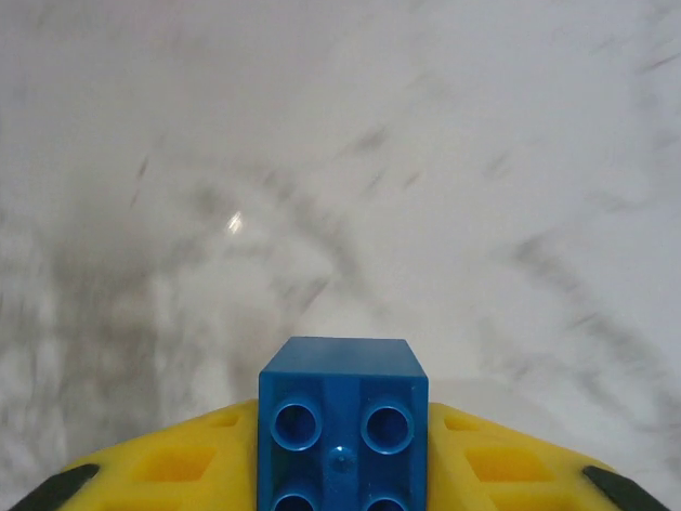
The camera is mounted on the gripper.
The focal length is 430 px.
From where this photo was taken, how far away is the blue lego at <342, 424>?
7.6 cm.

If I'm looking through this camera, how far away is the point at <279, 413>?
7.5 cm.

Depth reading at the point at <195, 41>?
22.2 cm.

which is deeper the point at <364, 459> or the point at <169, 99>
The point at <169, 99>.

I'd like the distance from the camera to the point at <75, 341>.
20.9 cm.

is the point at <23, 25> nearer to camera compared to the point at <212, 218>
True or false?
False.

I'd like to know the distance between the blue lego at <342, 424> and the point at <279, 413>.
1.1 cm.

